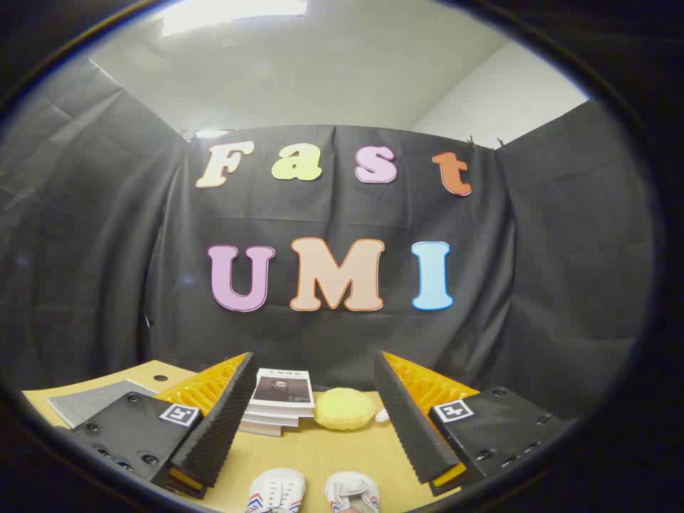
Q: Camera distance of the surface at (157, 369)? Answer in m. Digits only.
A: 0.602
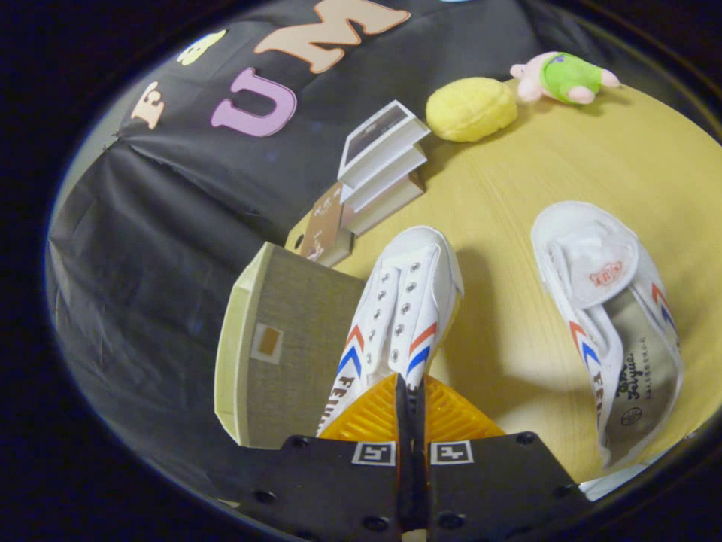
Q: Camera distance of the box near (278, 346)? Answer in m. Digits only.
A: 0.240
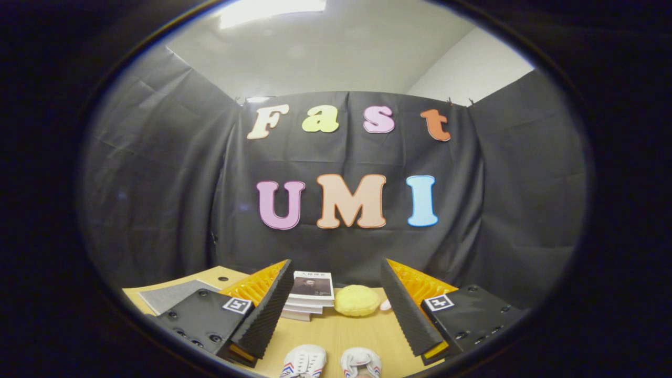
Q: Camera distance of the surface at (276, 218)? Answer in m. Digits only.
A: 0.972
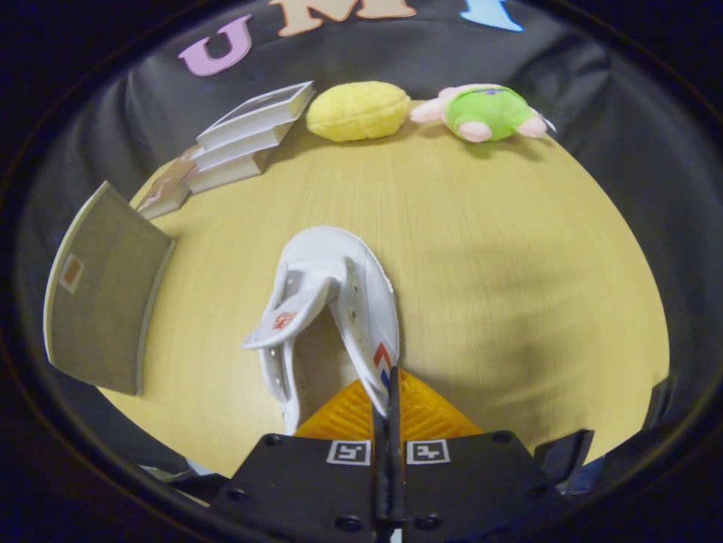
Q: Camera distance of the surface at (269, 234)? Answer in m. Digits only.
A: 0.280
